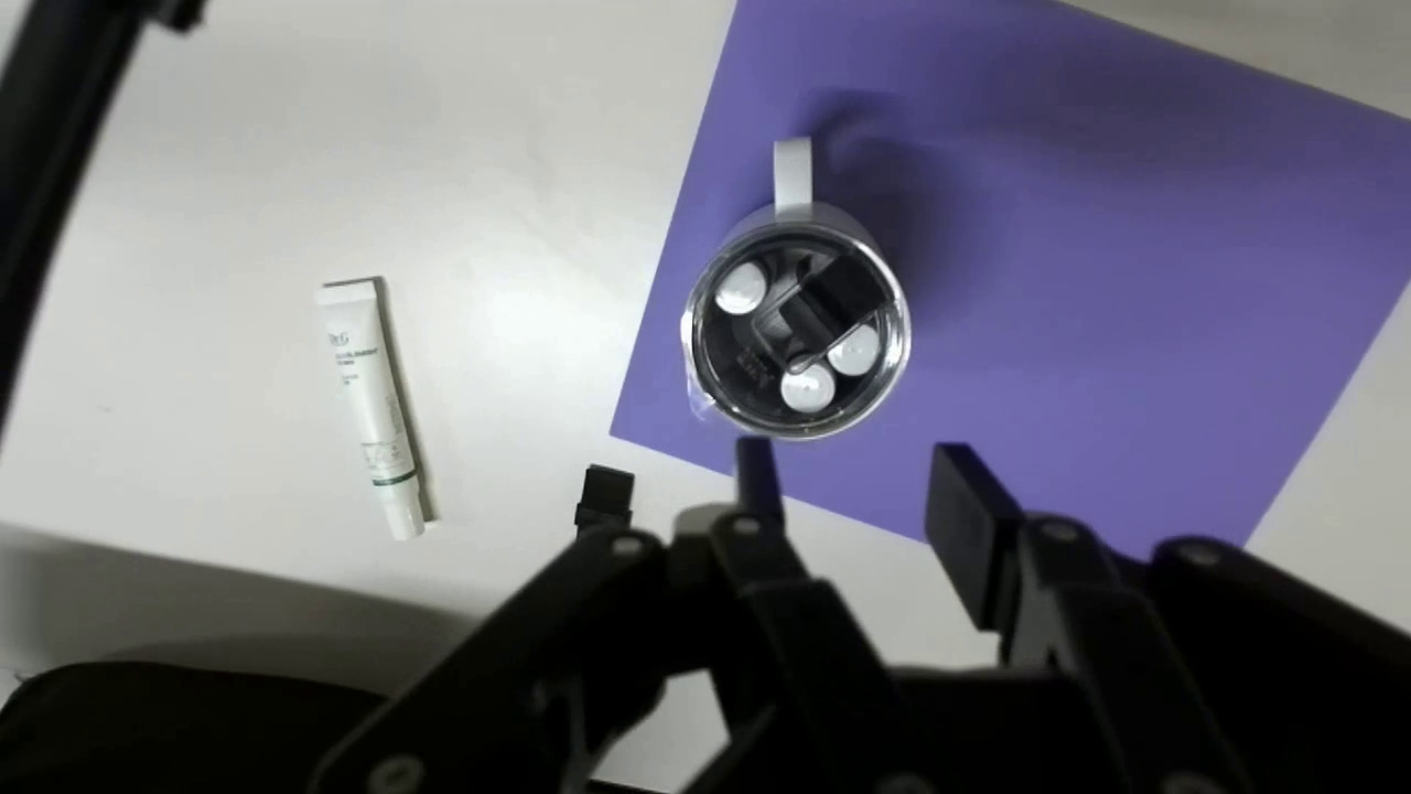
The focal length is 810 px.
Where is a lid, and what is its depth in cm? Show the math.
Pixel: (800, 324)
Edge pixels: (695, 285), (906, 362)
Size in the image = sqrt((906 - 695)^2 + (362 - 285)^2) = 225 px
True size: about 8.4 cm
Depth = focal length * true size / size in the image = 810 * 8.4 / 225 = 30.2 cm
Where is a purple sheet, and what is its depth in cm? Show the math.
Pixel: (1102, 276)
Edge pixels: (685, 180), (1350, 380)
Size in the image = sqrt((1350 - 685)^2 + (380 - 180)^2) = 694 px
True size: about 33.0 cm
Depth = focal length * true size / size in the image = 810 * 33.0 / 694 = 38.5 cm
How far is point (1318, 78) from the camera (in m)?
0.345
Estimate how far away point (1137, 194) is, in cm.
36.8
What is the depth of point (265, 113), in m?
0.399
